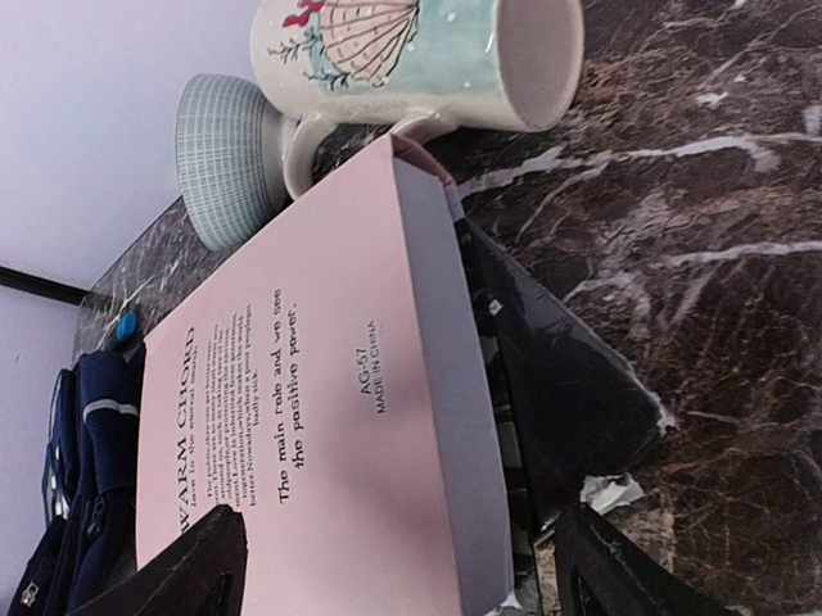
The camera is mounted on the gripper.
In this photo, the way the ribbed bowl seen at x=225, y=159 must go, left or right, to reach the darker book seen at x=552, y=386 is right.
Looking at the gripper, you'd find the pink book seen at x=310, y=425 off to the left in this shot.
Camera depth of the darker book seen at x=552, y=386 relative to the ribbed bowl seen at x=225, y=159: closer.
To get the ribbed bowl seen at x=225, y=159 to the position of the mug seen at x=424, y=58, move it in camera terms 10 cm right, 1 cm up and 7 cm back.
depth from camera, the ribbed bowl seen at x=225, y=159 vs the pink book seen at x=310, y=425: farther
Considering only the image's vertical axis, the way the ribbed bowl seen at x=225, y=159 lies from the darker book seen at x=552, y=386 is up.
